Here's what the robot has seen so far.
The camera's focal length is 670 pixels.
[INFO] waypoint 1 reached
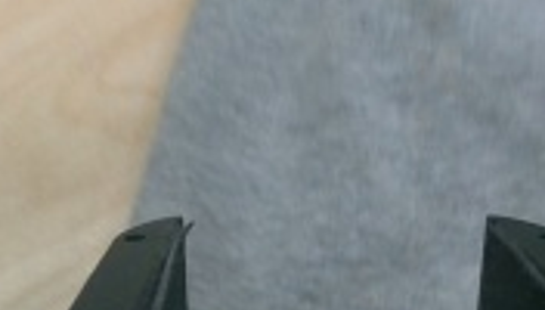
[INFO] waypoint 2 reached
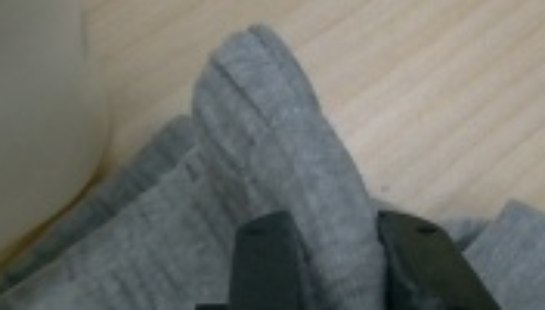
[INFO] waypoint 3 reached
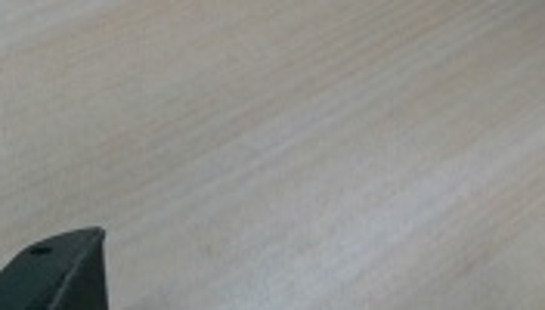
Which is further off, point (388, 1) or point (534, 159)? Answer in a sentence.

I think point (388, 1).

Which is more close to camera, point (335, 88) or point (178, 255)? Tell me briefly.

Point (178, 255), by the look of it.

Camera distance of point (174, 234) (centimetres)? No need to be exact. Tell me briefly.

12 cm from the camera.

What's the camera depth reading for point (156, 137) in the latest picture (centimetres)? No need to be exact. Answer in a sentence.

Its depth is about 13 cm.

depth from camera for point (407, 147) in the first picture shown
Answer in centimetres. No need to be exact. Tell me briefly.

Depth: 14 cm.

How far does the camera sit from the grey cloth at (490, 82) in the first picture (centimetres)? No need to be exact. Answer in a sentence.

It's 16 cm away.

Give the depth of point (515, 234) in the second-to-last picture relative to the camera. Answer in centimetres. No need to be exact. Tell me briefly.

Looks like 18 cm.

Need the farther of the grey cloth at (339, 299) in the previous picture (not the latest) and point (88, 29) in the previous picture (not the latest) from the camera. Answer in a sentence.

I'd go with point (88, 29) in the previous picture (not the latest).

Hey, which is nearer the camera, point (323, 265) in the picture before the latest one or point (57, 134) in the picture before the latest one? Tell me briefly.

point (323, 265) in the picture before the latest one

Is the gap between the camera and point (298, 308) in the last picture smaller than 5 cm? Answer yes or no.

No.

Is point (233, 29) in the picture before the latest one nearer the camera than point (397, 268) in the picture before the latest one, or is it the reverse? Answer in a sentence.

The closer one is point (397, 268) in the picture before the latest one.

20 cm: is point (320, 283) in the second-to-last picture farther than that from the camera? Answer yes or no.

No.

